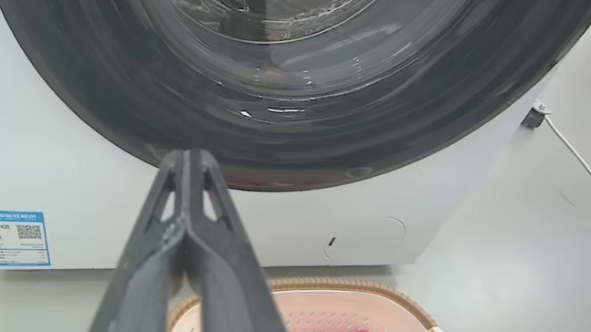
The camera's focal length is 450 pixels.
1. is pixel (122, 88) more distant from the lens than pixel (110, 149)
No.
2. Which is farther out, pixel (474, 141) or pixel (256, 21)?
Pixel (474, 141).
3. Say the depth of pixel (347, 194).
Roughly 59.4 centimetres.
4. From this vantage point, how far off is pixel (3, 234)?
Roughly 49.2 centimetres.
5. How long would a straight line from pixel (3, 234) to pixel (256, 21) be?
Roughly 39.9 centimetres.
